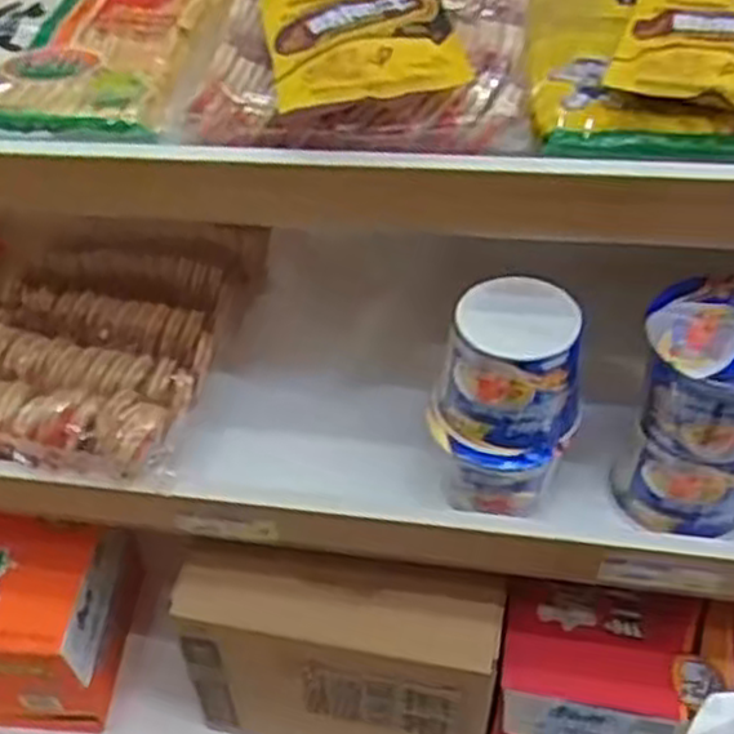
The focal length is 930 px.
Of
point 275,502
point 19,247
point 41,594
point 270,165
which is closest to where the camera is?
point 270,165

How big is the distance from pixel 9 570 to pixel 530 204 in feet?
2.464

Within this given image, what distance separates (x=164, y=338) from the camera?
102.5 centimetres

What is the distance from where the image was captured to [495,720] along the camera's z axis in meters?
1.018

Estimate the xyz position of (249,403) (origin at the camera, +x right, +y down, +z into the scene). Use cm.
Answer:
(-13.0, 4.0, 101.8)

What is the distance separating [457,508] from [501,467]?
0.225 ft

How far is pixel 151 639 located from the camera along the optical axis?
4.085 feet

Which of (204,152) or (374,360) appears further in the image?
(374,360)

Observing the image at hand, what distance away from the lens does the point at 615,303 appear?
3.352 feet

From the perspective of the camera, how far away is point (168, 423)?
92.1cm

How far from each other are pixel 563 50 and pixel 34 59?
0.501m

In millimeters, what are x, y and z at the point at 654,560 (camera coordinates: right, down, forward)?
(256, 174, 847)

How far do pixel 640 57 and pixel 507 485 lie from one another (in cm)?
38.3

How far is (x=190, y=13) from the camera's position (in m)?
0.978

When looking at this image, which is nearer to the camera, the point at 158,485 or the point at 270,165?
the point at 270,165

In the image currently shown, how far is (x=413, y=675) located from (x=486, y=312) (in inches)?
15.21

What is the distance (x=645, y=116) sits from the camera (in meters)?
0.775

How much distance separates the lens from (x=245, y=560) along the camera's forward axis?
99.1 centimetres

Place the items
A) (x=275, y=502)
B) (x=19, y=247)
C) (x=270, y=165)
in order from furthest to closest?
(x=19, y=247)
(x=275, y=502)
(x=270, y=165)

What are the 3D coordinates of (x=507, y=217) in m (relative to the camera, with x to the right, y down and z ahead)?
(0.109, -0.117, 0.757)

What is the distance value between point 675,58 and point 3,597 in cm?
89.8

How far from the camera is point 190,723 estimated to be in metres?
1.174

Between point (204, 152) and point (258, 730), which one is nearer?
point (204, 152)
